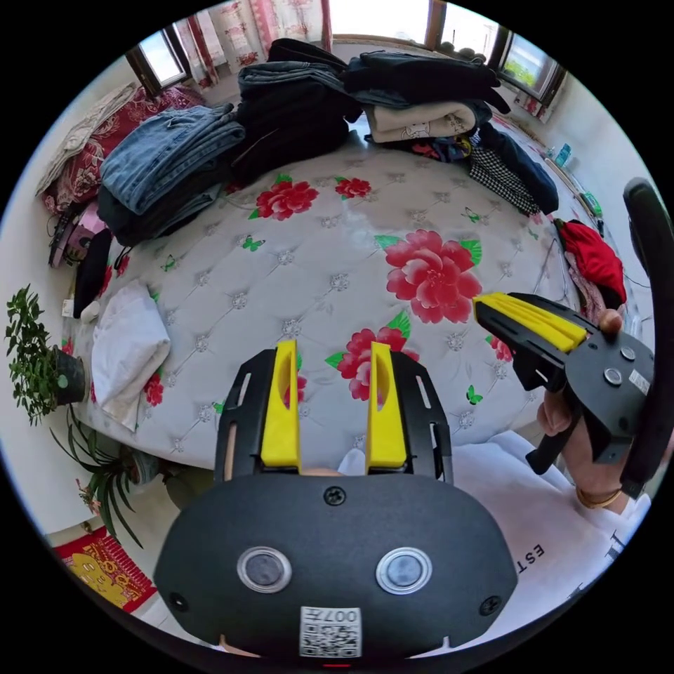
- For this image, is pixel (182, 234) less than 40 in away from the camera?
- Yes.
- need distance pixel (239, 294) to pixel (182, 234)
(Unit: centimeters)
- 35.6 cm.
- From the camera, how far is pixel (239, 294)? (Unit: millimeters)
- 399 mm.
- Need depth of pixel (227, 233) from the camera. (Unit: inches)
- 16.8 in.
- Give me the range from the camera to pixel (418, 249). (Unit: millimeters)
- 398 mm.
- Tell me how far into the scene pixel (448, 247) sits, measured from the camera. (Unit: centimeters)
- 39.8 cm.
